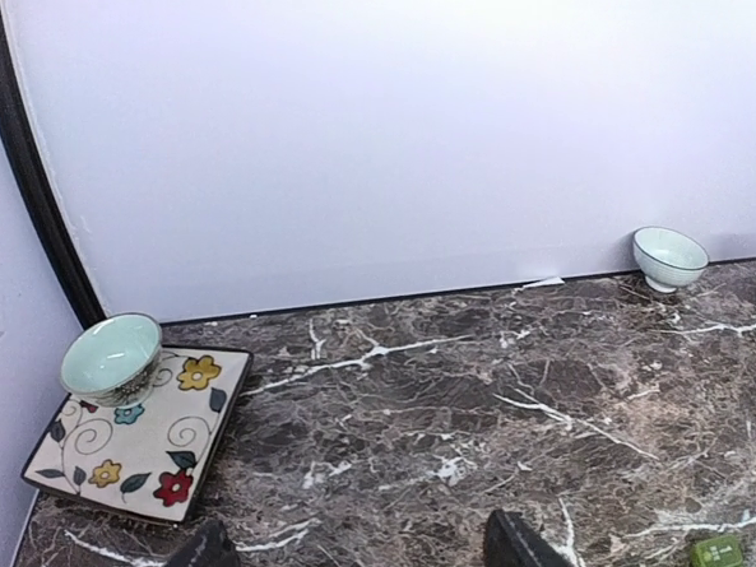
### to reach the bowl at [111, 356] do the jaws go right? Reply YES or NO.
NO

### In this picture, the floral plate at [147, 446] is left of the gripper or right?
Left

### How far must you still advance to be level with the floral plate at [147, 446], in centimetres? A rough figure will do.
22 centimetres

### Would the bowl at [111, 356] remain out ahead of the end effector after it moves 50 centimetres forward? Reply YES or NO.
NO

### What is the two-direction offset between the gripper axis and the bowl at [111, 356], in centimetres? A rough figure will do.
Left by 26 centimetres and down by 13 centimetres

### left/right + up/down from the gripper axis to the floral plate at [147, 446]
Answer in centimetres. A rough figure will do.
Left by 20 centimetres and down by 18 centimetres

